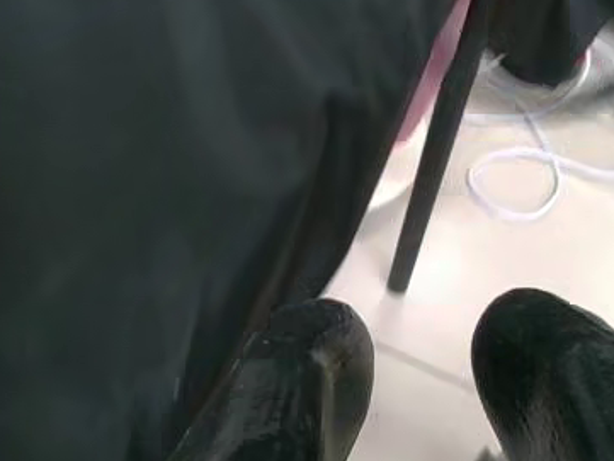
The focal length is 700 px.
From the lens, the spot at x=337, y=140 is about 23 centimetres away.
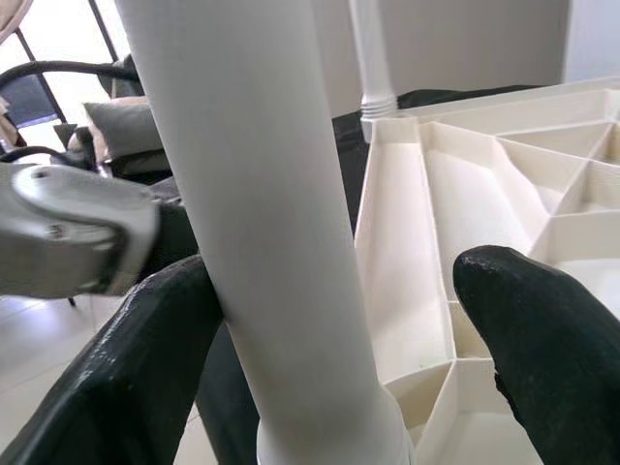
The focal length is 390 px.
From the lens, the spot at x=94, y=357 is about 6 centimetres away.
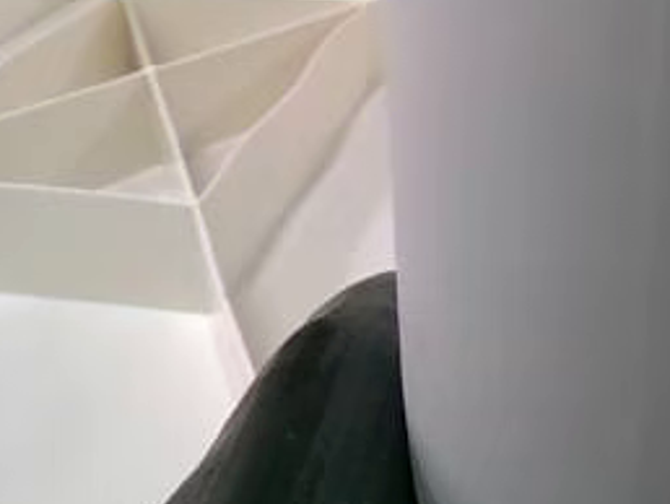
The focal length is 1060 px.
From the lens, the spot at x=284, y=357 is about 7 centimetres away.
